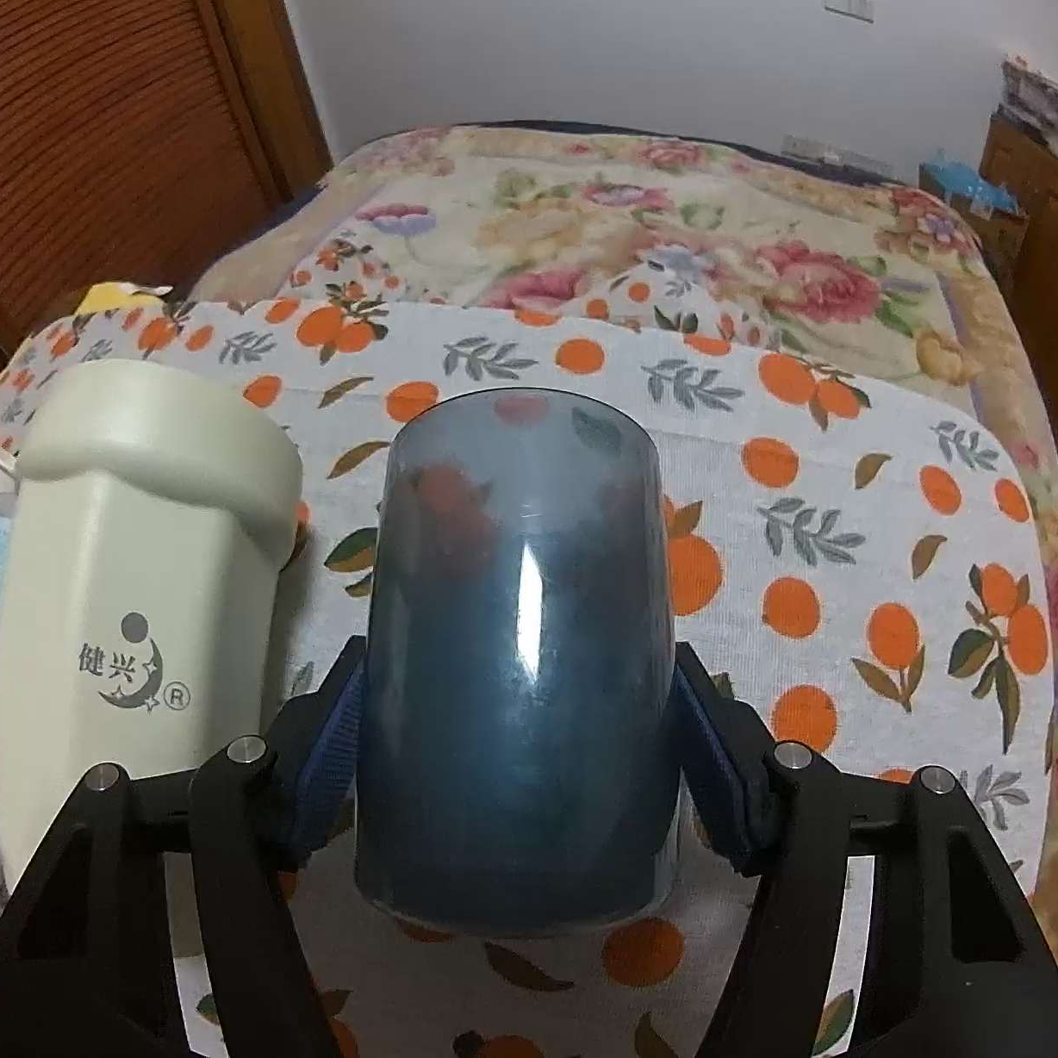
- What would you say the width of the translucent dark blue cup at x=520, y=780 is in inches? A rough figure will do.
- 2 in.
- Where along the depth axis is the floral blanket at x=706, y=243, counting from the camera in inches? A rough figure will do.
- 27 in.
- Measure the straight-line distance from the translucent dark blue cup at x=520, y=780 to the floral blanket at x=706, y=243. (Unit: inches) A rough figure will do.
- 32 in.
